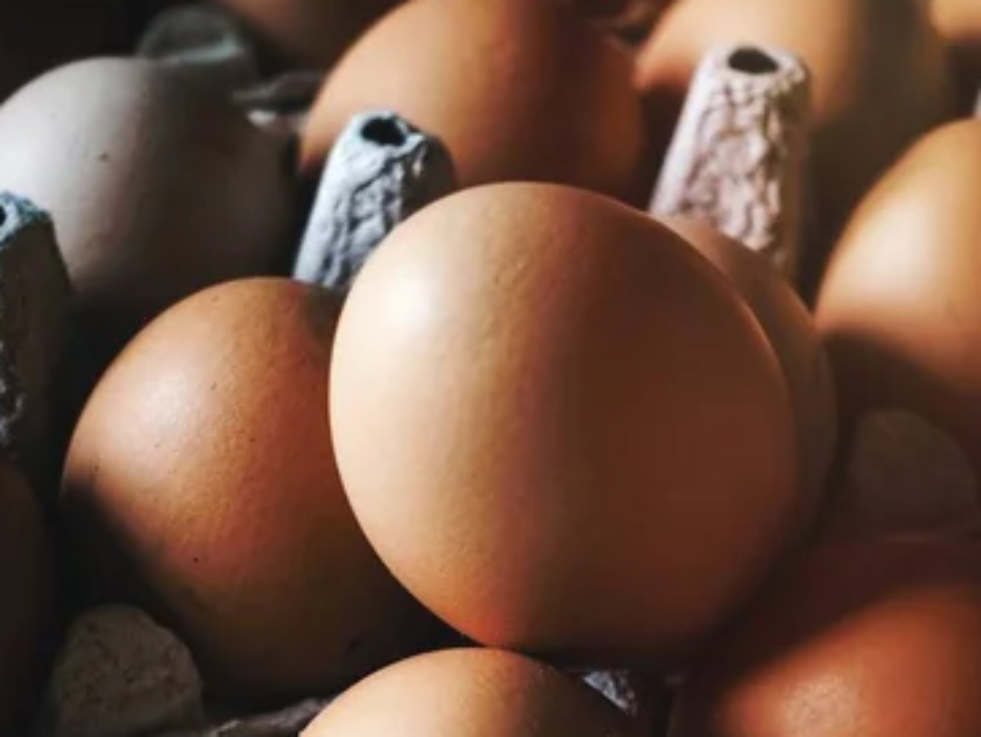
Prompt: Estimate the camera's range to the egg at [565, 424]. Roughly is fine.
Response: 29 centimetres

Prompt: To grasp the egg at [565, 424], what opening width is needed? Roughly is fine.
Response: 4 centimetres

